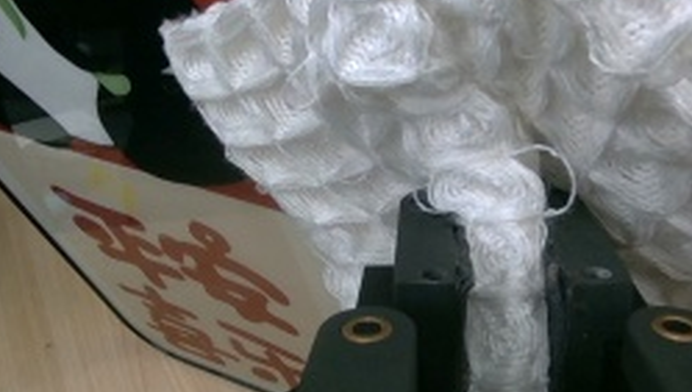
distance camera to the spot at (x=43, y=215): 246 millimeters
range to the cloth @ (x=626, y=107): 76 millimeters
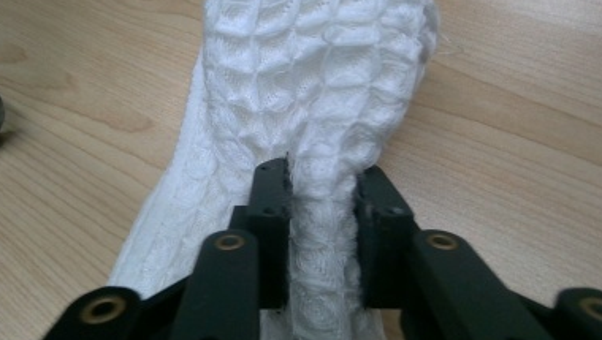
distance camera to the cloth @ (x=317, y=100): 92 millimeters
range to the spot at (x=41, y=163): 137 millimeters
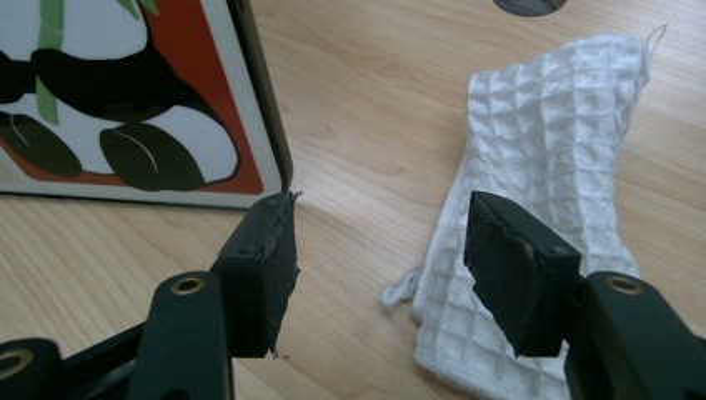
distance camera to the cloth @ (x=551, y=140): 146 millimeters
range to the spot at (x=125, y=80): 153 millimeters
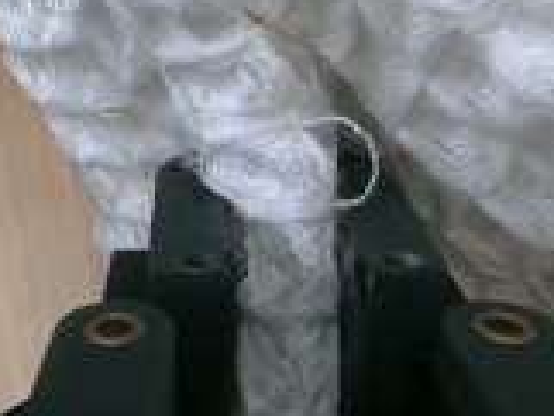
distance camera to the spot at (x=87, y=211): 215 millimeters
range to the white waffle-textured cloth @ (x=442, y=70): 83 millimeters
